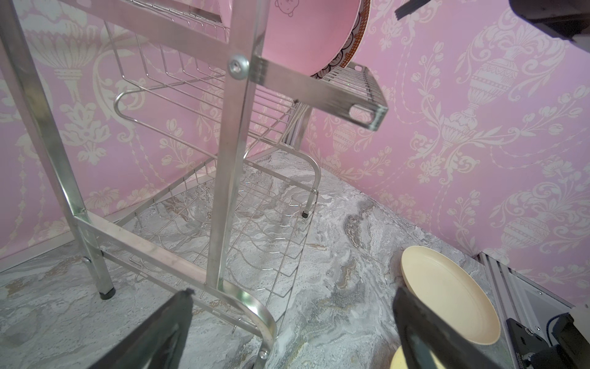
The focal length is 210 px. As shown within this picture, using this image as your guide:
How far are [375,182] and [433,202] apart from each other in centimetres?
18.3

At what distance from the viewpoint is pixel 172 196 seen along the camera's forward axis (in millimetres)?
456

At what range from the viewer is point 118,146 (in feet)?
1.160

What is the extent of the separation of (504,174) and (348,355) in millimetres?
594

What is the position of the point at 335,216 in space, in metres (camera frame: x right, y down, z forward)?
(0.116, 0.092, 0.563)

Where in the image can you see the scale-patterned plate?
[352, 52]

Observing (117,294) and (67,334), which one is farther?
(117,294)

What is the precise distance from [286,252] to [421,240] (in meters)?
0.422

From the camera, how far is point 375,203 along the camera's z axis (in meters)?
0.676

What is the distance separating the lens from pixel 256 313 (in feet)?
0.617

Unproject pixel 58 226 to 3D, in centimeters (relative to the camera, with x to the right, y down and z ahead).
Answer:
(-38.1, 7.0, 33.6)

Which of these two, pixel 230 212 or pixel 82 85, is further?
pixel 82 85

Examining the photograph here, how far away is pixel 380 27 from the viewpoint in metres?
0.585

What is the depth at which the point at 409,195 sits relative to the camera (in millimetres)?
690

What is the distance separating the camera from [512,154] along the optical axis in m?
0.528

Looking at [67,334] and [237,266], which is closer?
[67,334]

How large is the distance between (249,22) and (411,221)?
0.783 metres

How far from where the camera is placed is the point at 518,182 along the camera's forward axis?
0.540 metres
